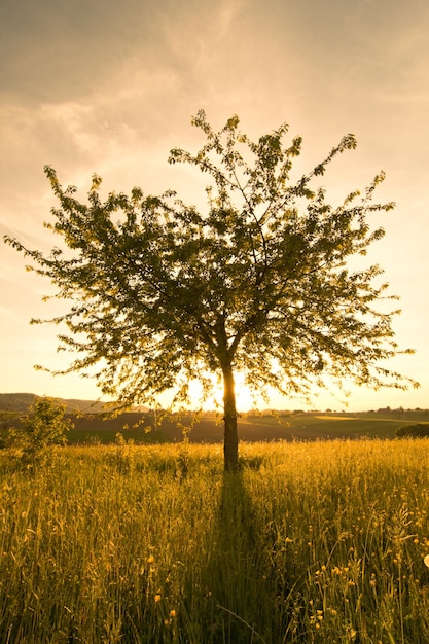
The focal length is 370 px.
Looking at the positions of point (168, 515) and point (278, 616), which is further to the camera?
point (168, 515)

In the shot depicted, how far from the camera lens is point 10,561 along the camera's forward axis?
3.91m

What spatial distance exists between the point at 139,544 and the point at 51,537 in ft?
4.09

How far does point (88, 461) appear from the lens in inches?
546

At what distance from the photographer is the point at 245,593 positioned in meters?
3.38

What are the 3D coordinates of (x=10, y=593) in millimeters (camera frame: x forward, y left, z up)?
(3404, 1873, -2493)

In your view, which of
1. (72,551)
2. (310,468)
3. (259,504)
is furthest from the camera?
(310,468)

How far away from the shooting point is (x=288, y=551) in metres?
4.23

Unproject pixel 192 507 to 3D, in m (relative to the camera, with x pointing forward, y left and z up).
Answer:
(5.92, 0.35, -2.97)

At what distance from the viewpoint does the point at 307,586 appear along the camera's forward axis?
136 inches

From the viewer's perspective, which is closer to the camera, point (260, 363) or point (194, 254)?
point (194, 254)

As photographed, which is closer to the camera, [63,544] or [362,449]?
[63,544]

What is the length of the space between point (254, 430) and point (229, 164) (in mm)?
66053

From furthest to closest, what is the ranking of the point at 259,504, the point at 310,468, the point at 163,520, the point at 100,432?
1. the point at 100,432
2. the point at 310,468
3. the point at 259,504
4. the point at 163,520

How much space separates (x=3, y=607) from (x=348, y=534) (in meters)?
3.54

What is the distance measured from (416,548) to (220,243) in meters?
8.47

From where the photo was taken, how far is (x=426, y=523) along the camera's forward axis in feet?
16.3

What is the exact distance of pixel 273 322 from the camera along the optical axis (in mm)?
11406

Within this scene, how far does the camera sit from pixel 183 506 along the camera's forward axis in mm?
5117

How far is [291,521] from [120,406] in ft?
23.2

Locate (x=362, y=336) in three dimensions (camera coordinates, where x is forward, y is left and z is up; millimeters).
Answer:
(10641, -4258, -429)

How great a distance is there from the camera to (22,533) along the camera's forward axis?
4496mm

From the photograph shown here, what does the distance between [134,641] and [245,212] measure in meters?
9.73
